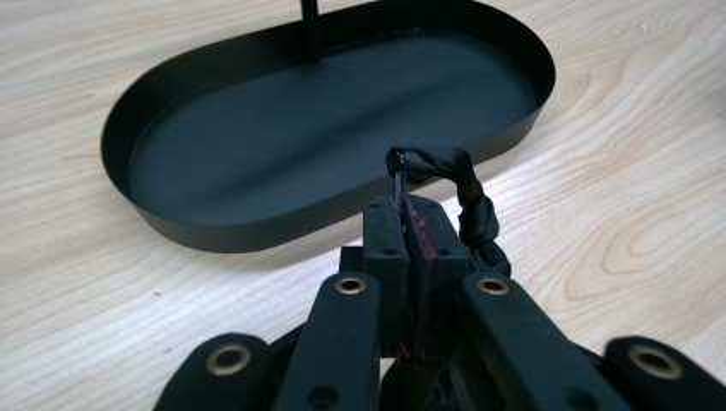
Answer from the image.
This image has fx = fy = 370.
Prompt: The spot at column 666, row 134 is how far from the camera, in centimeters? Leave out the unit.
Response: 26.4

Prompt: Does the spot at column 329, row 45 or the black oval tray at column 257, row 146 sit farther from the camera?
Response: spot at column 329, row 45

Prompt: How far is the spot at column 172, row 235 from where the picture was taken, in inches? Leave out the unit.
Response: 7.8

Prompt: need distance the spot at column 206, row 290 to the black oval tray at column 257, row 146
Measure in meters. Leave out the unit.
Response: 0.099

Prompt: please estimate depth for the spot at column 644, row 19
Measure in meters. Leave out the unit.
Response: 0.347

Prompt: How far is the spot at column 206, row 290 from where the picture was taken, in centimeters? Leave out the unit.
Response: 19.2

